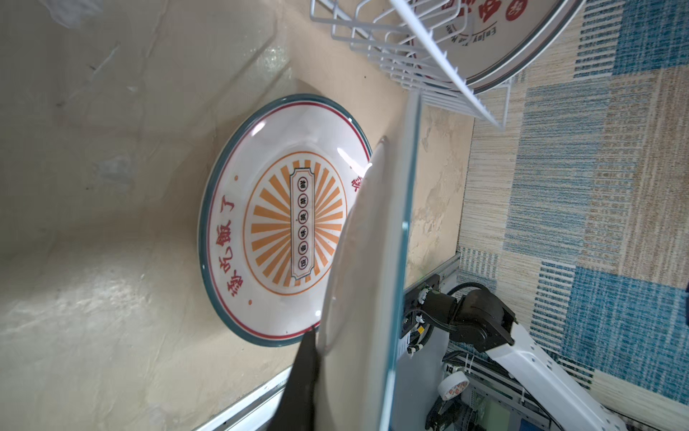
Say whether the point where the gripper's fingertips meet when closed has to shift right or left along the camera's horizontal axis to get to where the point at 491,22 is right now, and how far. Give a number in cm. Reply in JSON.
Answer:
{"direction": "right", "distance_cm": 16.3}

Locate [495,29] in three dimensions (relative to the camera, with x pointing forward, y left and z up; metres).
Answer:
(0.237, -0.163, 0.164)

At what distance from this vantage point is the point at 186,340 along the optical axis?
6.56 inches

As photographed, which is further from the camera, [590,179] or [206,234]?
[590,179]

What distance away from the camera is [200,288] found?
0.168 meters

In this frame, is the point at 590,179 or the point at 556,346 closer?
the point at 590,179

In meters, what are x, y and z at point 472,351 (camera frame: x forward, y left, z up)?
(0.719, -0.423, -0.400)

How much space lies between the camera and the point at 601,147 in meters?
0.534

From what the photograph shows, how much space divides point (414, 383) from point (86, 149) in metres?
0.663

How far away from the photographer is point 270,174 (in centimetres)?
18.5

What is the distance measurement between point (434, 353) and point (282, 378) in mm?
561

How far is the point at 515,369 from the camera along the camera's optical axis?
1.248ft

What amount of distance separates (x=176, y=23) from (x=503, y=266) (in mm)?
814

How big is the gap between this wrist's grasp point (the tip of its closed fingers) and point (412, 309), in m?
0.421

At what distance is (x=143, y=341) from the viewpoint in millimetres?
148

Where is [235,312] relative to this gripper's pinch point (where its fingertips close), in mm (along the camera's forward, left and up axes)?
(75, 66, -17)

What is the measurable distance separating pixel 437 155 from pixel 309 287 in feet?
1.238

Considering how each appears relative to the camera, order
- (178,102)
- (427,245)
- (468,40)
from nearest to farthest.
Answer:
(178,102) < (468,40) < (427,245)

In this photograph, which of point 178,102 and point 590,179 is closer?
point 178,102

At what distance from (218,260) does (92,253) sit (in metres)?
0.061

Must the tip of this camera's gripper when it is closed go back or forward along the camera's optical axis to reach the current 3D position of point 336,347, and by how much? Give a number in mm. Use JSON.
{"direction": "back", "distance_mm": 23}

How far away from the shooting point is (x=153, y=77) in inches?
5.31

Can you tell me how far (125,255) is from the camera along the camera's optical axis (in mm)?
136

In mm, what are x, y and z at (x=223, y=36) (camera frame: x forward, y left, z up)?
(158, 70, 105)

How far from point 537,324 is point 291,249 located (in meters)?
0.740

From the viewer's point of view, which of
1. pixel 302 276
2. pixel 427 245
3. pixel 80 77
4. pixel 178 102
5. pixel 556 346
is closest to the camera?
pixel 80 77

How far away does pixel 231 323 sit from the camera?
0.536 ft
